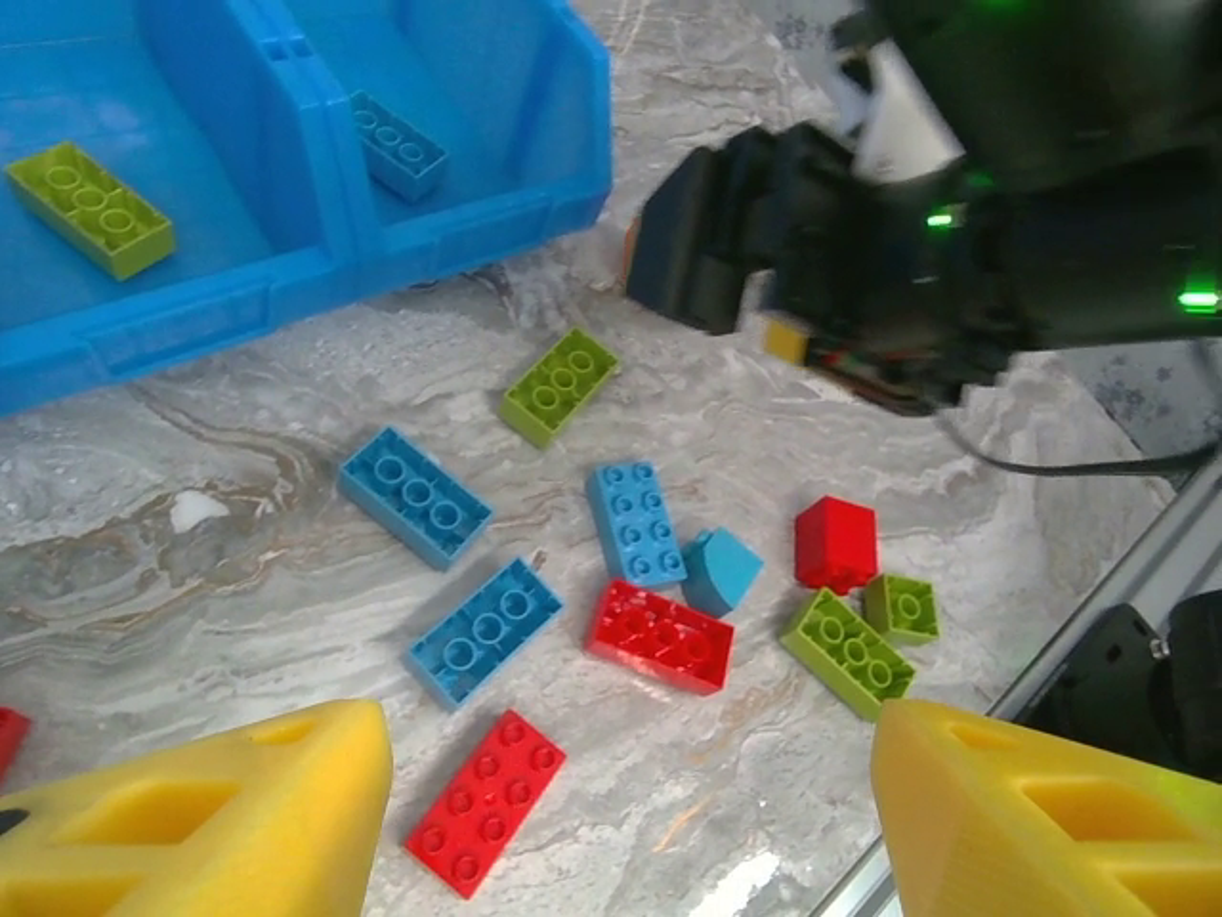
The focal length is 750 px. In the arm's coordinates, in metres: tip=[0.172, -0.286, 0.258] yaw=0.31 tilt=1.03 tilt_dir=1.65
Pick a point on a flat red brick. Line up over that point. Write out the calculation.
Flat red brick: at (484, 799)
Where the gripper would land: (417, 849)
Gap right in the image ≈ 0.023 m
Gap up in the image ≈ 0.019 m
Image right, in the arm's axes = (cos(yaw), sin(yaw)) = (cos(0.31), sin(0.31)) = (0.952, 0.305)
Image up, in the arm's axes = (-sin(yaw), cos(yaw)) = (-0.305, 0.952)
Move = gap right × image right + gap up × image up = 0.023 × (0.952, 0.305) + 0.019 × (-0.305, 0.952) = (0.016, 0.025) m
New position = tip + move = (0.172, -0.286) + (0.016, 0.025) = (0.188, -0.261) m
Length of the move = √(0.016² + 0.025²) = 0.030 m
Lined up before moving (within 0.02 m)? 0.030 ≥ 0.02, so no
